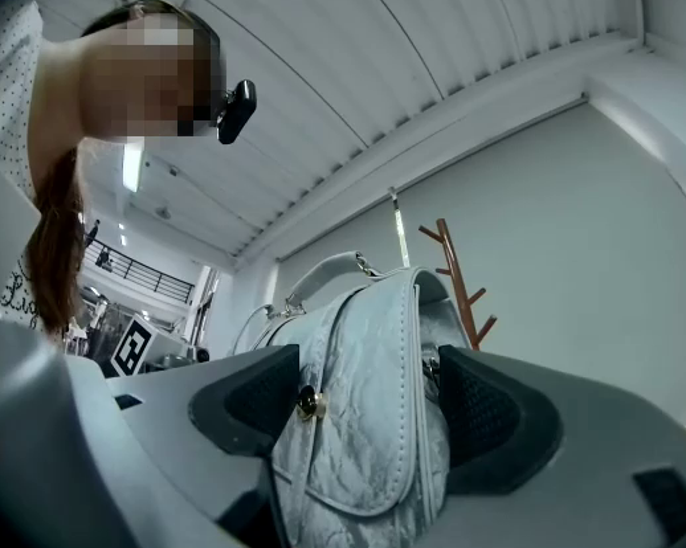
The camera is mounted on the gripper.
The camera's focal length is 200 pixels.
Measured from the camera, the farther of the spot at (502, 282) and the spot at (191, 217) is the spot at (191, 217).
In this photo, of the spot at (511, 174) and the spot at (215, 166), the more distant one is the spot at (215, 166).
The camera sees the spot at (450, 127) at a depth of 1.035 metres.
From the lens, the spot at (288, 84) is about 1.012 metres away.
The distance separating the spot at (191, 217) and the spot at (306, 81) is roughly 2.144 metres.
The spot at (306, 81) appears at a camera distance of 0.998 metres.
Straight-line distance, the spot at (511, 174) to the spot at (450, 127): 0.537 metres.
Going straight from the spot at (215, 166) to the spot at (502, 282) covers 2.396 metres.
